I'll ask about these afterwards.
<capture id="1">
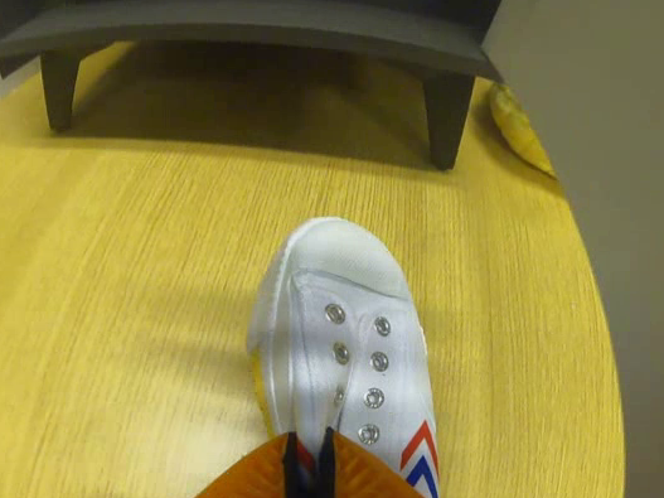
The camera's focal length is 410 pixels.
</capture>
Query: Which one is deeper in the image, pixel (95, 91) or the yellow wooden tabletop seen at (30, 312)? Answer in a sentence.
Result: Pixel (95, 91) is further.
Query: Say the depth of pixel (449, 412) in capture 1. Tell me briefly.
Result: Estimated at 202 mm.
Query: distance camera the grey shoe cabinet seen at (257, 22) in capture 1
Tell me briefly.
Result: Somewhere near 194 mm.
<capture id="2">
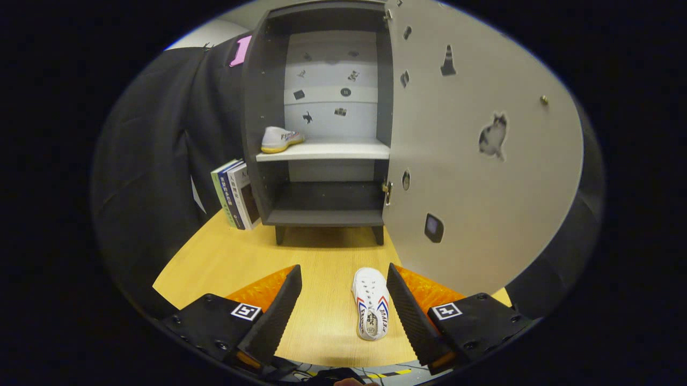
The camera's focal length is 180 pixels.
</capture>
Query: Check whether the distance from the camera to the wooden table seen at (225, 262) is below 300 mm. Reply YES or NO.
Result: NO
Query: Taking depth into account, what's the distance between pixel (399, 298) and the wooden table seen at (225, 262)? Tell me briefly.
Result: ~539 mm
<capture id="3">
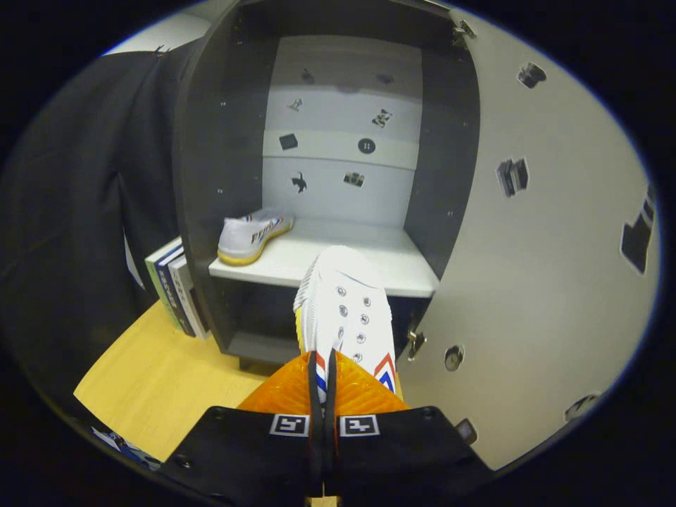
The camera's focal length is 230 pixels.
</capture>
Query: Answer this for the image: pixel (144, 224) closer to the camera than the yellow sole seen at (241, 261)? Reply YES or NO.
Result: NO
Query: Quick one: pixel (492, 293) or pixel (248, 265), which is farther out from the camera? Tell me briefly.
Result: pixel (248, 265)
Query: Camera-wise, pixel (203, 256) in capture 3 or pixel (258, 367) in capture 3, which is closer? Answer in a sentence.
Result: That would be pixel (203, 256) in capture 3.
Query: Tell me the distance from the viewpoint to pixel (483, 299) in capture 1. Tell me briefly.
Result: Roughly 249 mm from the viewpoint.
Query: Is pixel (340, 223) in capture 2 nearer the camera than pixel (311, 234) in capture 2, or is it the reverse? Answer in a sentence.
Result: Pixel (340, 223) in capture 2 is nearer the lens.
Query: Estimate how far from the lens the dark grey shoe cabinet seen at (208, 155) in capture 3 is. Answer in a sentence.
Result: It's roughly 253 mm from the lens.
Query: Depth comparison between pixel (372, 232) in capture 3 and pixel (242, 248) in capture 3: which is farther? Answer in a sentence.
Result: It would be pixel (372, 232) in capture 3.
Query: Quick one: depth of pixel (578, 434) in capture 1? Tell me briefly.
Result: Somewhere near 199 mm.
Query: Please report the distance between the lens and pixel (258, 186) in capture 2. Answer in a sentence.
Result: That's 408 mm.
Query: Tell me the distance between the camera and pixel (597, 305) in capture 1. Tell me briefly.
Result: Maybe 258 mm.
